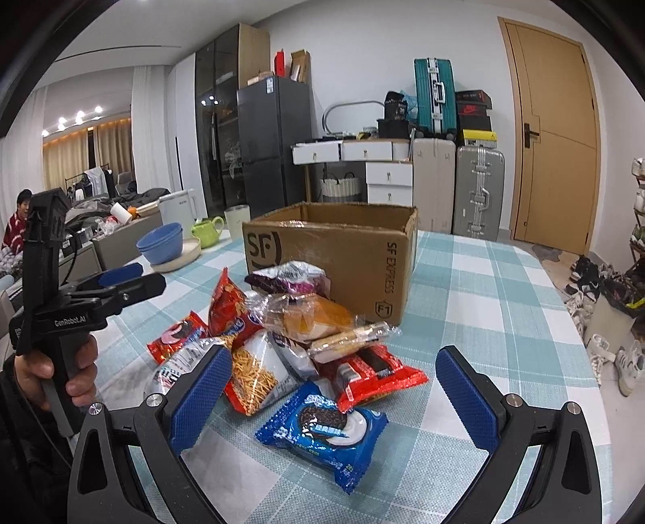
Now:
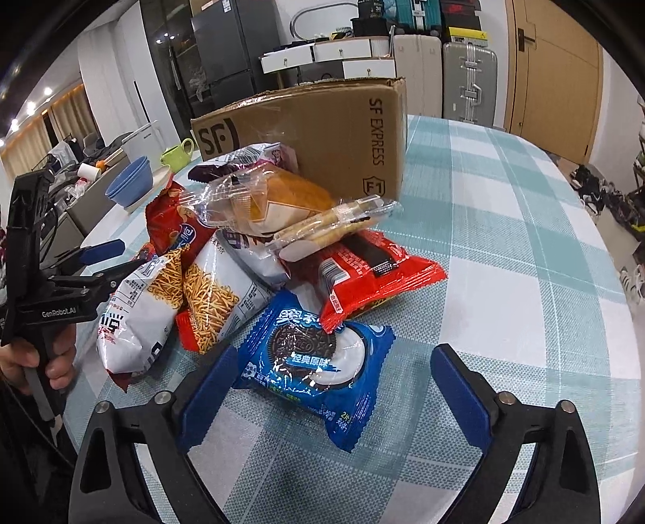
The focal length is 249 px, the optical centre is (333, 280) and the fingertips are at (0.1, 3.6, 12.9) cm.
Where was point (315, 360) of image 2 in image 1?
[331, 429]
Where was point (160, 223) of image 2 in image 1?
[222, 313]
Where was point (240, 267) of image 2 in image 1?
[281, 360]
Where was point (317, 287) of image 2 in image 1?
[333, 382]
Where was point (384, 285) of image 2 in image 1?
[383, 385]
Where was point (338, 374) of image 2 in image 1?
[346, 439]
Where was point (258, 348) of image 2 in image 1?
[289, 418]
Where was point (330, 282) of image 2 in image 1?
[347, 380]
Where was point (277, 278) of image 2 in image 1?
[308, 372]
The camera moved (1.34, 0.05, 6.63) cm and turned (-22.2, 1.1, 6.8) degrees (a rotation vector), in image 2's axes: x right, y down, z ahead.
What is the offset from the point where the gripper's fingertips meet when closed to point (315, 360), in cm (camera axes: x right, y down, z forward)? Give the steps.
In image 1: (331, 429)
Lens distortion: too large to triangulate
Depth by eye: about 12.1 cm
Right of the camera = (x - centre x) * depth / focal length = (315 - 333) * 12.1 / 249 = -0.9 cm
Down from the camera = (y - centre y) * depth / focal length = (360 - 280) * 12.1 / 249 = 3.9 cm
From the fingertips = (right, down, depth) - fingertips = (-0.9, 3.9, 12.1) - (0.1, 3.6, 12.9) = (-1.0, 0.3, -0.8) cm
If I closed now, would that point be between the fingertips? yes
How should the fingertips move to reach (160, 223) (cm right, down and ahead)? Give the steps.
In image 1: (222, 313)
Lens distortion: too large to triangulate
Depth by eye: about 13.9 cm
Right of the camera: about -12.1 cm
Down from the camera: about -3.9 cm
From the fingertips = (right, down, depth) - fingertips = (-12.1, -3.9, 13.9) - (0.1, 3.6, 12.9) = (-12.2, -7.5, 1.0) cm
If I closed now, would that point be between the fingertips? no
